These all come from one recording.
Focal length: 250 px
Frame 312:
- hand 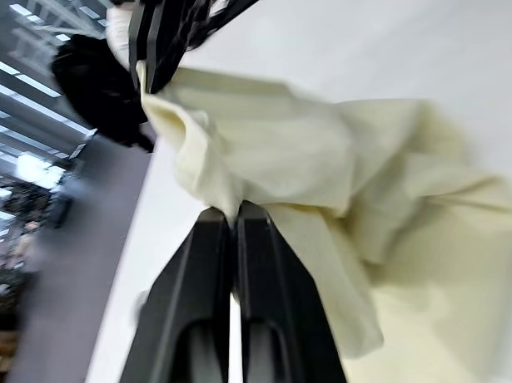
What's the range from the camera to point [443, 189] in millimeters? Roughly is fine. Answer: 169
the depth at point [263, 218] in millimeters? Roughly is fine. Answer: 76
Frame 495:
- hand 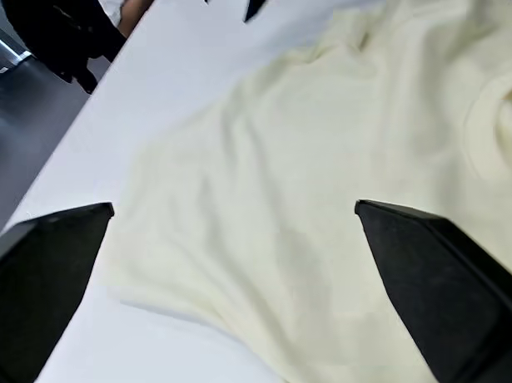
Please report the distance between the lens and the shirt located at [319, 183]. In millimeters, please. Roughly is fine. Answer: 225
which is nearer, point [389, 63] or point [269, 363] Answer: point [269, 363]
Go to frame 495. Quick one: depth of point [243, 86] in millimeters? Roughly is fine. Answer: 361
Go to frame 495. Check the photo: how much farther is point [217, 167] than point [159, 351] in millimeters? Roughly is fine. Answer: 100
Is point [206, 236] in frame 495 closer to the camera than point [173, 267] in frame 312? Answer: No.
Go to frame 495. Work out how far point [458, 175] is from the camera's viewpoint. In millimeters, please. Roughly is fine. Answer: 175
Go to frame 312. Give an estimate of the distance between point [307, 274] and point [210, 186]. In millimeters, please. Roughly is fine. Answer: 45
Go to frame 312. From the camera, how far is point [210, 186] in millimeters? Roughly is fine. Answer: 88
